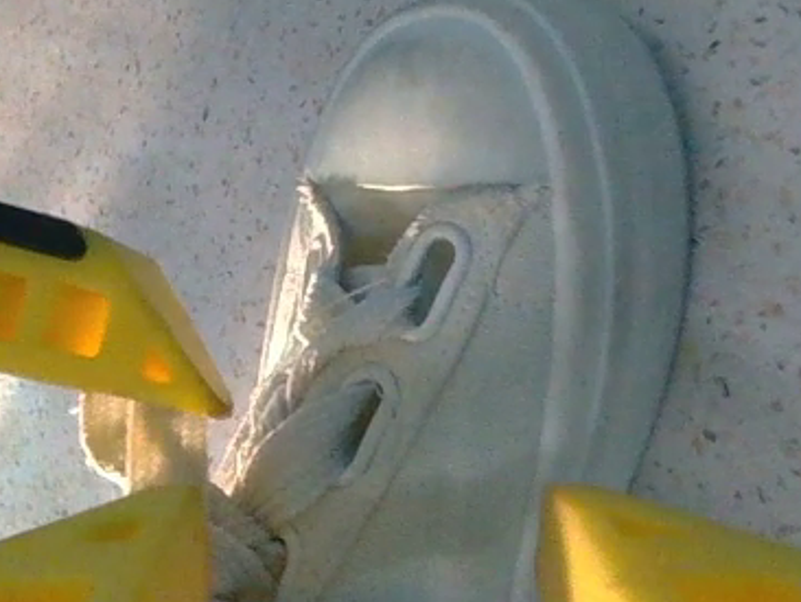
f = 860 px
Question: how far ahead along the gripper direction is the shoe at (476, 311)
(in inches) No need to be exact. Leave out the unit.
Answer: 3

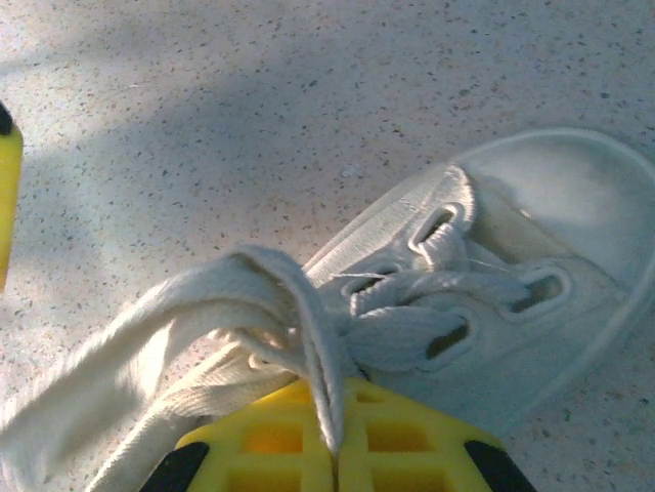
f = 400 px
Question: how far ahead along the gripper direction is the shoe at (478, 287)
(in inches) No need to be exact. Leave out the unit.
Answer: 1

